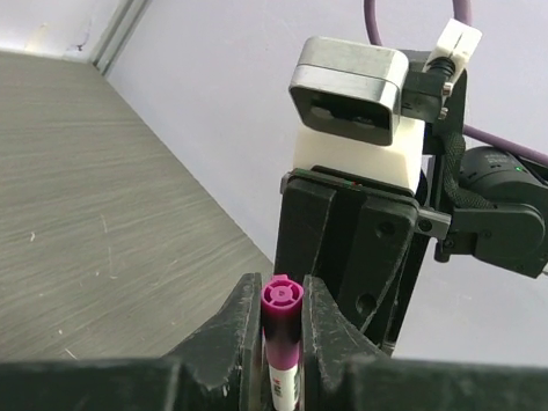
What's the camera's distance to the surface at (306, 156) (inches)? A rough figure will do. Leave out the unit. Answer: 9
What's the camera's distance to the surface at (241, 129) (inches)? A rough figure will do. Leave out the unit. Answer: 31
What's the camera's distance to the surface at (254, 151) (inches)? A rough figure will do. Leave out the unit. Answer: 30
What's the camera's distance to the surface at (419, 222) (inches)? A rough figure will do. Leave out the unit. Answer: 8
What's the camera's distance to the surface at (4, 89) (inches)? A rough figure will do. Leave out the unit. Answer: 24
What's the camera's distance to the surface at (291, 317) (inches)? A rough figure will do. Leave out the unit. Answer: 4
